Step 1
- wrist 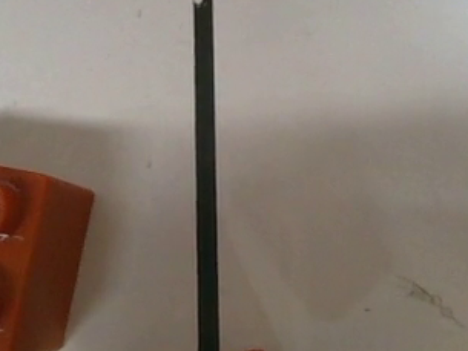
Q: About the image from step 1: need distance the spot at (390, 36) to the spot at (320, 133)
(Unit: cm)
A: Just about 2 centimeters.
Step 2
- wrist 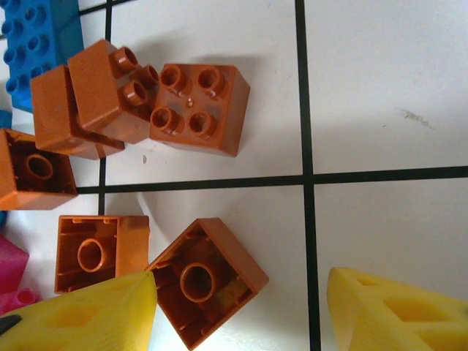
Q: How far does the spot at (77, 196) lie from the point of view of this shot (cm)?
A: That's 15 centimeters.
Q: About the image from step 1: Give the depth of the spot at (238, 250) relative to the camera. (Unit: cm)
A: Depth: 11 centimeters.
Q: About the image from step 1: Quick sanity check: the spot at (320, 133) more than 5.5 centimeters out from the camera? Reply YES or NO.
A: YES
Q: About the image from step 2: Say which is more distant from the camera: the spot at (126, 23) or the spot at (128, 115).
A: The spot at (126, 23), it's more distant.
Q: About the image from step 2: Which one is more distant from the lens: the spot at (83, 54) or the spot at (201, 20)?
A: The spot at (201, 20) is more distant.
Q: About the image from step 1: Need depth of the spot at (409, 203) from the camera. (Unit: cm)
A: Roughly 11 centimeters.
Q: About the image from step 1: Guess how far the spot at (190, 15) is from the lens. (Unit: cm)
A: It's about 12 centimeters away.
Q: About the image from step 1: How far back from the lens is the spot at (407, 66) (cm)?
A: 11 centimeters or so.
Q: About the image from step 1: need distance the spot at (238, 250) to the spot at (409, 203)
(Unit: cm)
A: Close to 3 centimeters.
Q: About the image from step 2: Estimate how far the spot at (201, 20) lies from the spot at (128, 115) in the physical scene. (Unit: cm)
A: About 6 centimeters, straight-line.
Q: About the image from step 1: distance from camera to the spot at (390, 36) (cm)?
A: Its depth is about 11 centimeters.
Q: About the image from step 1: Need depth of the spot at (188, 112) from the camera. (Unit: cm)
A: Its depth is about 12 centimeters.
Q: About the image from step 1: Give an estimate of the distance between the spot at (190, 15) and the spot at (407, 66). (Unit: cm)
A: Just about 4 centimeters.
